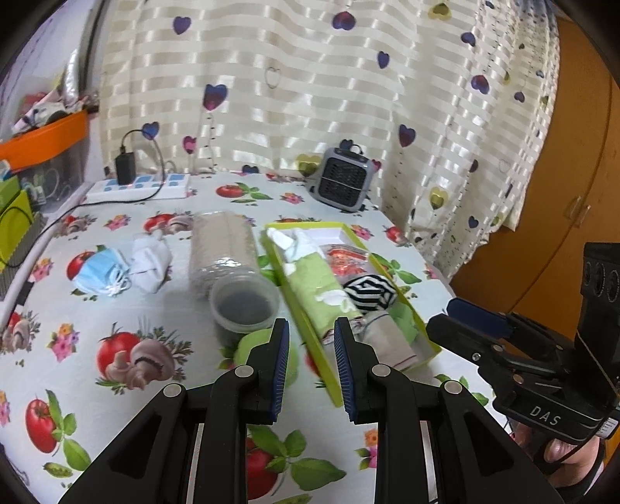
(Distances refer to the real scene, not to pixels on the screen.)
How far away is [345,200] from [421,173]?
0.246 m

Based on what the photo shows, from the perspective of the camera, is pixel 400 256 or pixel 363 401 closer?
pixel 363 401

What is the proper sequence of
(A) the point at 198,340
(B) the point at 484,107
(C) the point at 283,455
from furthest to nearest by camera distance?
1. (B) the point at 484,107
2. (A) the point at 198,340
3. (C) the point at 283,455

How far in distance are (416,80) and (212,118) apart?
52.9cm

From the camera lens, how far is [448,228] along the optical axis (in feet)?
2.975

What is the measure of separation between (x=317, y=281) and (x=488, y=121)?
0.761 metres

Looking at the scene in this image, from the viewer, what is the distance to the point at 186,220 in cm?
38.4

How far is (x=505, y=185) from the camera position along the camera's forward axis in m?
0.611

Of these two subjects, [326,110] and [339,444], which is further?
[326,110]

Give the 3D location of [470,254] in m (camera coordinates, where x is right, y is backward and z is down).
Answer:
(0.681, -0.848, -0.040)

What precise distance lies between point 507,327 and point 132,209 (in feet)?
1.909

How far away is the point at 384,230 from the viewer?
0.527 m

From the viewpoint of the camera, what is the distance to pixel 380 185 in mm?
700

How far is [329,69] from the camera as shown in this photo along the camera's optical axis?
0.435 metres

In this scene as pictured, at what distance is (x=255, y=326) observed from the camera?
0.672ft

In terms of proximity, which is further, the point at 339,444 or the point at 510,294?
the point at 510,294

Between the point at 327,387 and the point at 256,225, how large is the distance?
0.979 feet

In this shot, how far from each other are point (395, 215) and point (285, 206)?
37.2 centimetres

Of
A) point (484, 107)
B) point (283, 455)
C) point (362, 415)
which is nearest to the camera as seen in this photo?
point (362, 415)

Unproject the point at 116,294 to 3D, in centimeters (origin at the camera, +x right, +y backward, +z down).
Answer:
(-25.4, -23.8, 4.1)

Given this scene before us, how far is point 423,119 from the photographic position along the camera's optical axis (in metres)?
0.493

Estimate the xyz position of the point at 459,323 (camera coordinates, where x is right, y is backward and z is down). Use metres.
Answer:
(0.091, -0.122, 0.037)

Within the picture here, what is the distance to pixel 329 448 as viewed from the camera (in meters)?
0.180
